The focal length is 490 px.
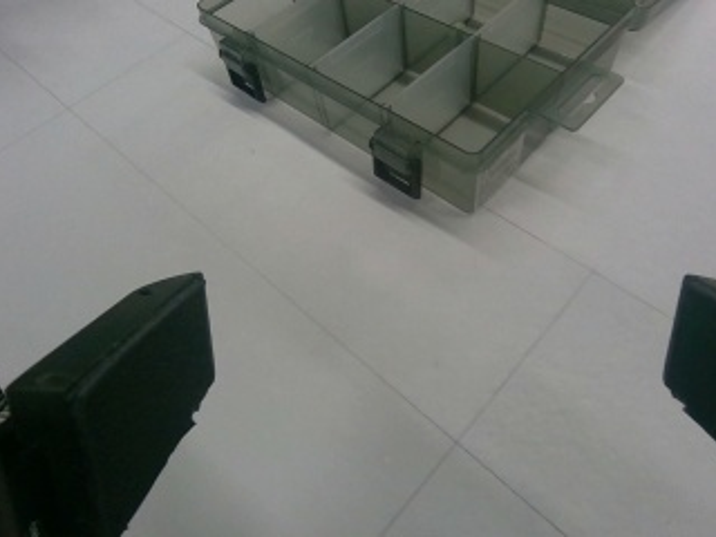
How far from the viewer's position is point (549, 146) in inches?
9.36

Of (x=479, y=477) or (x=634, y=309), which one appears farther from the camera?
(x=634, y=309)

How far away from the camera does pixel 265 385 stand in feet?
0.648

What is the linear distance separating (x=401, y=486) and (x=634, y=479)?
80 millimetres

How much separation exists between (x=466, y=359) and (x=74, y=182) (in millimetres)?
230

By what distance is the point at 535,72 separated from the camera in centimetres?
21.3

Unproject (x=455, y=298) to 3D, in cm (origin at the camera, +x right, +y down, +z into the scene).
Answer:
(4.1, 1.3, 20.4)

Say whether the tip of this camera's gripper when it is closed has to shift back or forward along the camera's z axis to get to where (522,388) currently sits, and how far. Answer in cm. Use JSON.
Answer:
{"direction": "forward", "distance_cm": 6.9}

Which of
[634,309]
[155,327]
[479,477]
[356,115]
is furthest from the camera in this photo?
[356,115]

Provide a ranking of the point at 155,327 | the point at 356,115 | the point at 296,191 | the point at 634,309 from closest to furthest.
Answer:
the point at 155,327 < the point at 634,309 < the point at 356,115 < the point at 296,191

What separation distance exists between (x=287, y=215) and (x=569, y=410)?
15.2 cm

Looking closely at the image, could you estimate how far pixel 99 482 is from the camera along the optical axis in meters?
0.063

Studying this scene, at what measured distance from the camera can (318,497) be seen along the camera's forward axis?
17.3 centimetres

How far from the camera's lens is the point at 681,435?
0.536 feet

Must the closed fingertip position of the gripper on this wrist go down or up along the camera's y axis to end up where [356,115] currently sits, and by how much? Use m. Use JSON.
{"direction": "up", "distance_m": 0.077}

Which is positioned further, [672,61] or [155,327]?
[672,61]

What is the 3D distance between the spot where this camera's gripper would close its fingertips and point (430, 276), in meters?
0.101

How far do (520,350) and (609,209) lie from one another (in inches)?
3.25

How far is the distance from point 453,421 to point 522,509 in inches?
1.44

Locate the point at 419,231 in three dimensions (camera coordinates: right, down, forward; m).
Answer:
(0.029, -0.017, 0.224)

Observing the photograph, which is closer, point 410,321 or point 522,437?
point 522,437

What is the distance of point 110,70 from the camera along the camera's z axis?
326 mm

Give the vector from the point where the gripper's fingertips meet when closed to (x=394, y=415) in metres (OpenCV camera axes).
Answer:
(-0.003, 0.049, 0.072)

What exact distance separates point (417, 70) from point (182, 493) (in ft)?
0.777

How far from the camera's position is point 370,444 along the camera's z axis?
0.589 feet

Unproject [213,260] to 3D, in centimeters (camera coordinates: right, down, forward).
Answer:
(-6.7, -0.4, 23.4)

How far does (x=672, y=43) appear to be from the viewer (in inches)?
10.36
